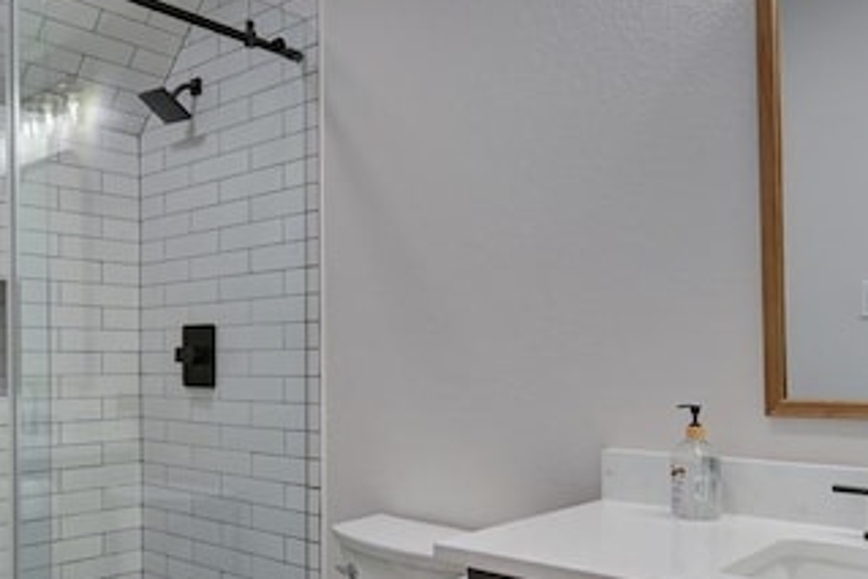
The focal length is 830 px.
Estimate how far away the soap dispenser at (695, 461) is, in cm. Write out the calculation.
Edge pixels: (695, 403), (695, 519)
True size ≈ 21.4 cm
Size in the image = 519 − 403 = 116 px
Distance from the camera = focal length × true size ÷ size in the image = 830 × 21.4 ÷ 116 = 153.1 cm
